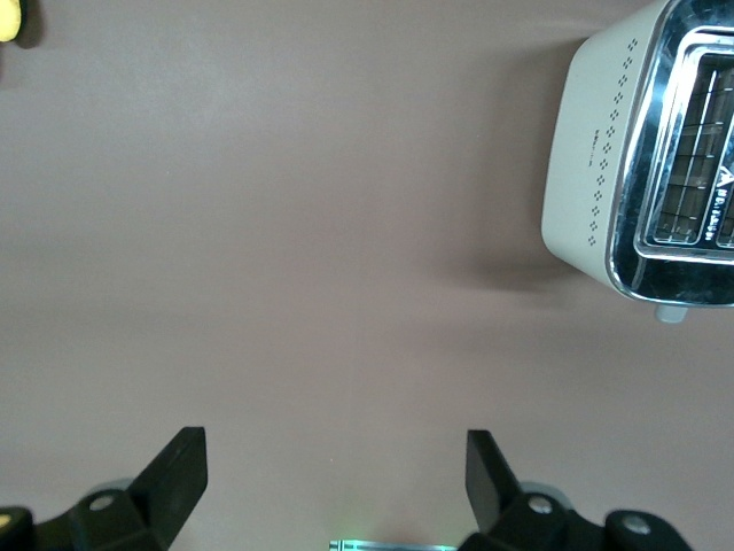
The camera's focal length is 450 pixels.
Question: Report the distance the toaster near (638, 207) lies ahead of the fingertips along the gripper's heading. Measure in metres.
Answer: 0.196 metres

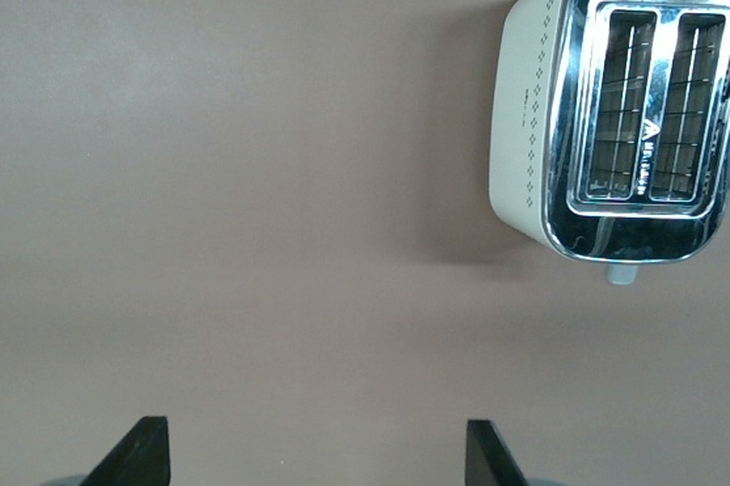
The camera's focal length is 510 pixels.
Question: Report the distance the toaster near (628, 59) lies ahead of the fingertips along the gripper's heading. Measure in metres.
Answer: 0.250 metres

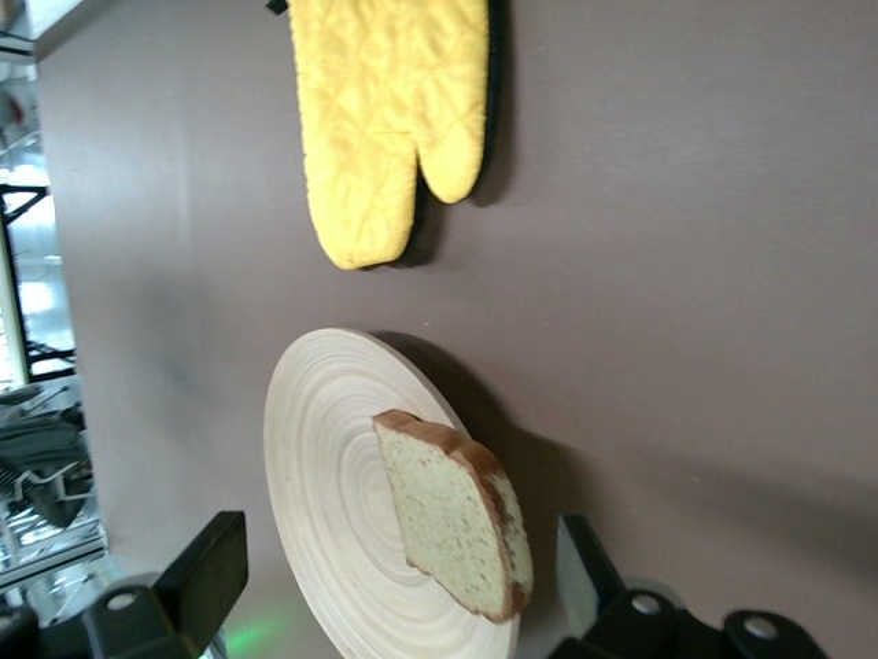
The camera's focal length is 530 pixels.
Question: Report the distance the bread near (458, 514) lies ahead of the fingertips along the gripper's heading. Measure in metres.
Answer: 0.124 metres

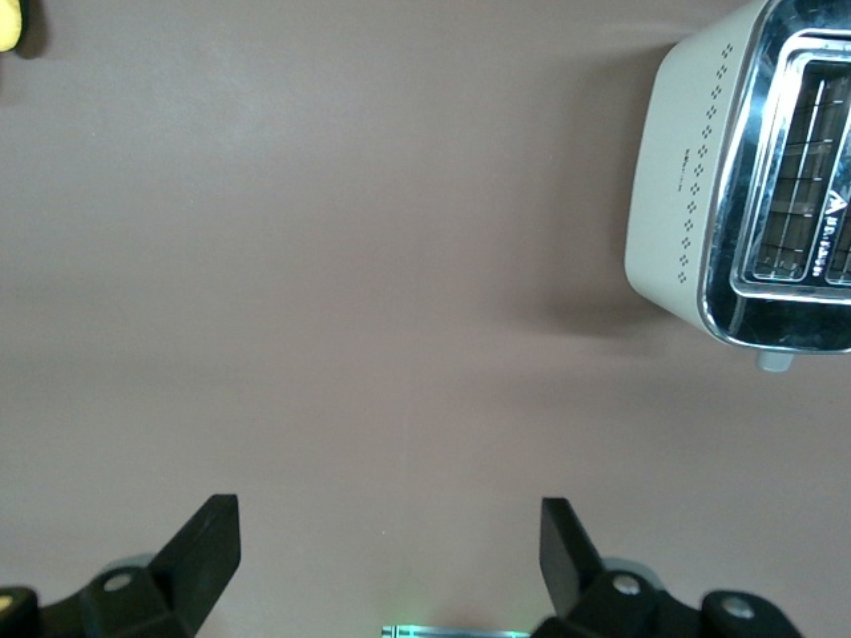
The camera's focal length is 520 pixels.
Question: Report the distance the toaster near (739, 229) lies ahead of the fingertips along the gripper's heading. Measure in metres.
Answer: 0.196 metres

